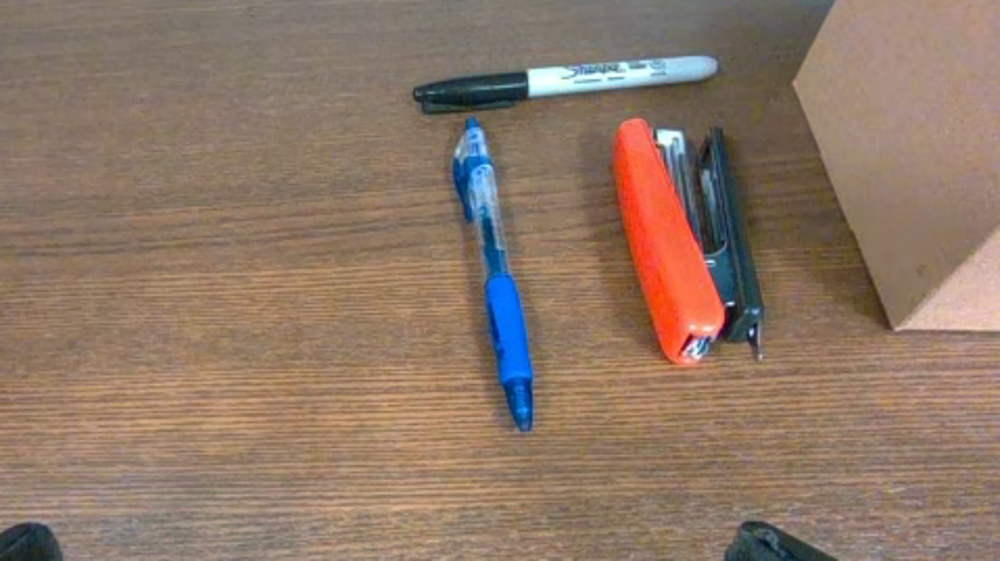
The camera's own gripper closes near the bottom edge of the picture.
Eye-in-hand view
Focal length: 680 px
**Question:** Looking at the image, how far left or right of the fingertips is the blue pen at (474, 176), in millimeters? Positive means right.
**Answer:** 30

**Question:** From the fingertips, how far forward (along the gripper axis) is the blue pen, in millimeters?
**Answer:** 198

